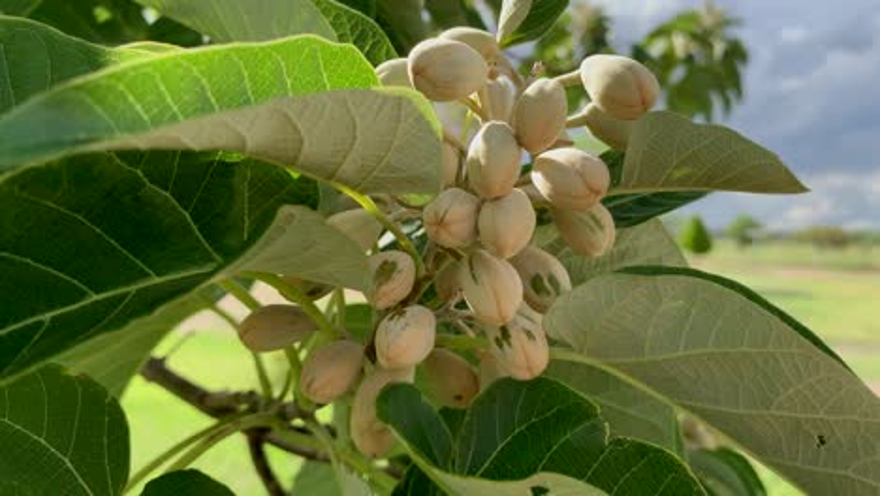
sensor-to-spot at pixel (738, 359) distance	43.1cm
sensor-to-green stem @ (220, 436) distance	50.0cm
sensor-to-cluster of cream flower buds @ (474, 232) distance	42.0cm
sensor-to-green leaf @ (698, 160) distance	44.0cm
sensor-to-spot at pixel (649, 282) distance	42.0cm
